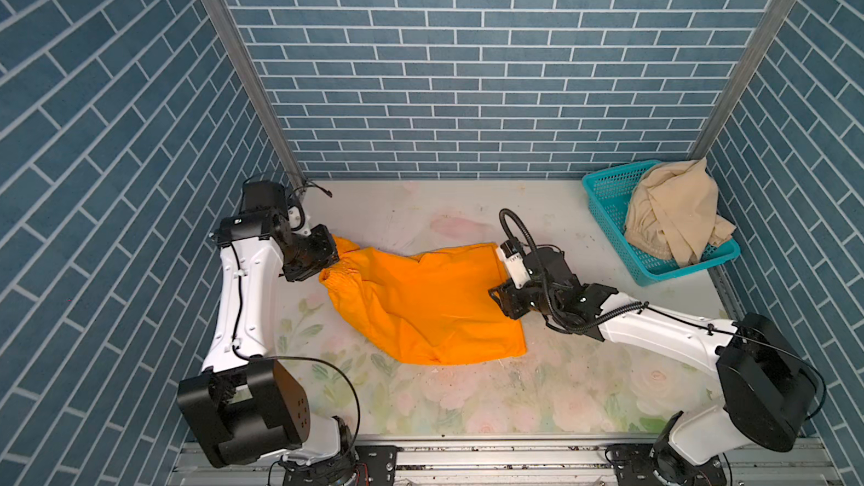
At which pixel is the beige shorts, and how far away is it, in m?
(673, 208), 1.023 m
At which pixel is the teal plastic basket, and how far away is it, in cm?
(608, 190), 116.7 cm
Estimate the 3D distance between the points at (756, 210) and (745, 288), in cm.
20.0
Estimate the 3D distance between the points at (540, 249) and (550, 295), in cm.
8.4
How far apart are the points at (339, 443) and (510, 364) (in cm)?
37.9
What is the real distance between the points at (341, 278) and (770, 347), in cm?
65.0
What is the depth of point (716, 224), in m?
0.973
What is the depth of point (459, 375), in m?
0.868
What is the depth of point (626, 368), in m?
0.876
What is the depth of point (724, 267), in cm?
109.4
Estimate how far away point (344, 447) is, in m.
0.671
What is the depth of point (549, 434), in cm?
80.4
